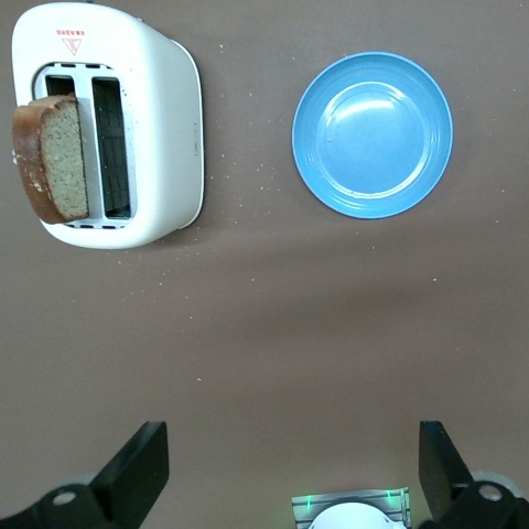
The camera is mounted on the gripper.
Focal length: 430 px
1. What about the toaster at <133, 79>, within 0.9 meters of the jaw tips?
yes
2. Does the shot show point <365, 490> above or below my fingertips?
below
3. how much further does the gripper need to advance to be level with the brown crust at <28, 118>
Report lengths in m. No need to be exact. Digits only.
0.18
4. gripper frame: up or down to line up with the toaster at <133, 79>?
up
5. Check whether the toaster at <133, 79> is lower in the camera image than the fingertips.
no
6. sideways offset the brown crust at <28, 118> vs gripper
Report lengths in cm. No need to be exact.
left: 22
